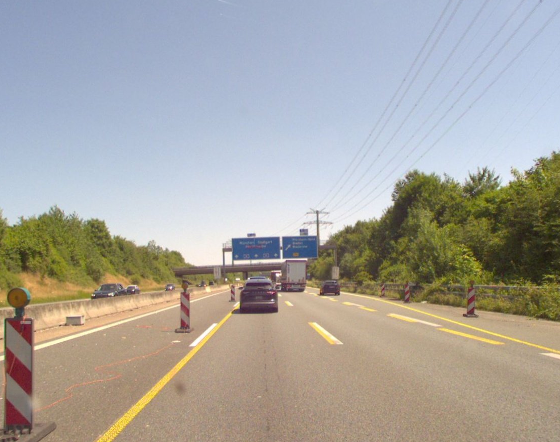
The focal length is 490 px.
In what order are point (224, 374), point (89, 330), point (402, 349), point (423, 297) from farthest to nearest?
point (423, 297)
point (89, 330)
point (402, 349)
point (224, 374)

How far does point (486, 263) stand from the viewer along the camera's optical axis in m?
33.7

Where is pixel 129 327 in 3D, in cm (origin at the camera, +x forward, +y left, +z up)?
(1570, 504, -352)

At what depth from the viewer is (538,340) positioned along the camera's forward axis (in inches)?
471

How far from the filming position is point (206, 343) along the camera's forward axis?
37.3 feet

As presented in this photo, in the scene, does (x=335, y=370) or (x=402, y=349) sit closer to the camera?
(x=335, y=370)

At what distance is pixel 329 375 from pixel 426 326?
908cm

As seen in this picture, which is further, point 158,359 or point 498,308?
point 498,308

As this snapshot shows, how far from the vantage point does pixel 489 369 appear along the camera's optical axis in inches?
319

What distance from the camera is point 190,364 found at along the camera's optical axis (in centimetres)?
862

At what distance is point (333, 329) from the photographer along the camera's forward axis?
1465cm

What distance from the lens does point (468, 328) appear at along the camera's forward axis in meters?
15.0

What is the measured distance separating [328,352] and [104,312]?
14.9 meters

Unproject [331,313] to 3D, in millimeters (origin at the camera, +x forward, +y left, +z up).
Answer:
(21672, -2228, -4153)

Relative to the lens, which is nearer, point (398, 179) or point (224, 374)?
point (224, 374)

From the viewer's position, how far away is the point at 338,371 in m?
7.81

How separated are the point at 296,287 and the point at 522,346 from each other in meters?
50.5

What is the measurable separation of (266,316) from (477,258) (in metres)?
16.6

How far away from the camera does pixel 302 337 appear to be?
41.0 ft

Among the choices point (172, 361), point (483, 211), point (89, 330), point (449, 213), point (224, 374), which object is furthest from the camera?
point (449, 213)

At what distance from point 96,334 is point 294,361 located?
7.48m

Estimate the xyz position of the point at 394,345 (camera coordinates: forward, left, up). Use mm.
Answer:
(11026, -2572, -2834)

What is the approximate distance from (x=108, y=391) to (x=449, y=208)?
49.0 m
